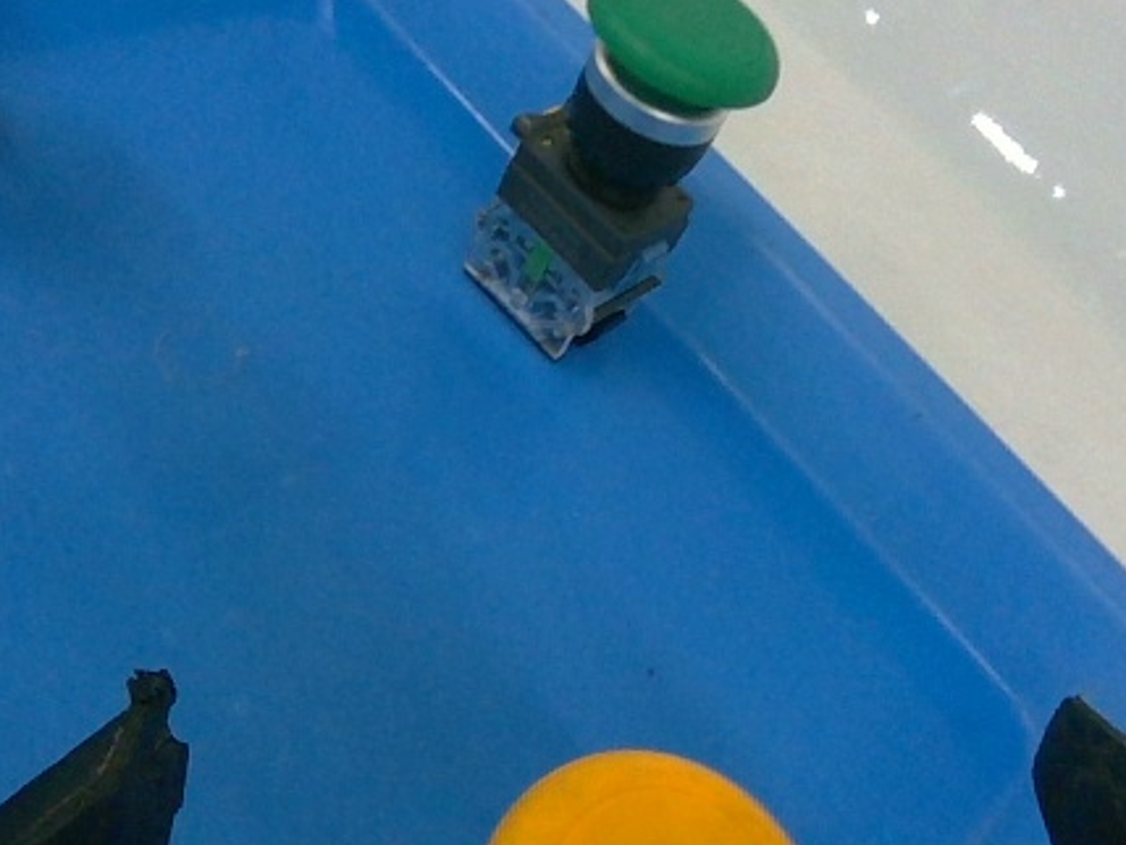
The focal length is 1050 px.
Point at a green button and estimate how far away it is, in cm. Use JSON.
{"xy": [683, 35], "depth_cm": 18.9}
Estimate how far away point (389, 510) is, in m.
0.205
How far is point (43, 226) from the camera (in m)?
0.212
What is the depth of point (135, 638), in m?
0.174
